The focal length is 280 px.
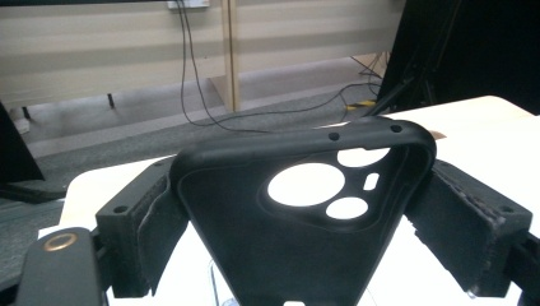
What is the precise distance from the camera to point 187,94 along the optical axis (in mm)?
1724

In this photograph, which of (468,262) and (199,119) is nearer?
(468,262)

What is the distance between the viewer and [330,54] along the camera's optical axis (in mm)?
1642

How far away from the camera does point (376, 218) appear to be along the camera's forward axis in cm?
9.3

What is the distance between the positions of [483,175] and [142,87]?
1357mm

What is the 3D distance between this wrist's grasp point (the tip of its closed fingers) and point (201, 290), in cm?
19.5

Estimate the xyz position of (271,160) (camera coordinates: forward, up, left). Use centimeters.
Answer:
(7.7, -0.2, 0.0)

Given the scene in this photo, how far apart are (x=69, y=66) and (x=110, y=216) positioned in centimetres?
140.9

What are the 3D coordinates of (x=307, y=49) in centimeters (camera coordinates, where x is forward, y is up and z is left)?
(156.2, 58.8, -21.0)

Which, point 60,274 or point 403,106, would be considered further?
point 403,106

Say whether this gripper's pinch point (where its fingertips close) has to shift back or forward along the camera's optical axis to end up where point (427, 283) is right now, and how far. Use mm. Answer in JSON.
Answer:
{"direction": "forward", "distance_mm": 150}

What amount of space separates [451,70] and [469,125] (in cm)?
103.1

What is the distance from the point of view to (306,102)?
178.5 cm

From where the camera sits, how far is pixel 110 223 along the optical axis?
0.063 metres

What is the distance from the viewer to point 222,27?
1.291 metres

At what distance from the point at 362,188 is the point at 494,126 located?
0.514m

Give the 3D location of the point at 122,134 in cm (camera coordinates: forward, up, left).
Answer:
(152.1, 10.2, 81.6)

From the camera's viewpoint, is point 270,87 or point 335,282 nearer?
point 335,282

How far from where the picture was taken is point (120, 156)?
140.1 cm

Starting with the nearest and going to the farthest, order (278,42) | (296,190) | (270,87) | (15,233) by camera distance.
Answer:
(296,190), (15,233), (278,42), (270,87)

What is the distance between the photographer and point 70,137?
148.9cm

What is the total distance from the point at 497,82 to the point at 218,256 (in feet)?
4.808

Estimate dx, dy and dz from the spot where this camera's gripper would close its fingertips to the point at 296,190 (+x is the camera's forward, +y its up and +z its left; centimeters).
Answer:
(22.6, -3.9, -2.2)

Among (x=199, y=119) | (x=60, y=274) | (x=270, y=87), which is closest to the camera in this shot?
(x=60, y=274)

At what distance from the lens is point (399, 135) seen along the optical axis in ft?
0.244

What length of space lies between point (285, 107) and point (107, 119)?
106.3cm

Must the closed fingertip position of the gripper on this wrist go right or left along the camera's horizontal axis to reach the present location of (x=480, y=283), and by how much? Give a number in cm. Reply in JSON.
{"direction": "right", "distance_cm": 4.3}
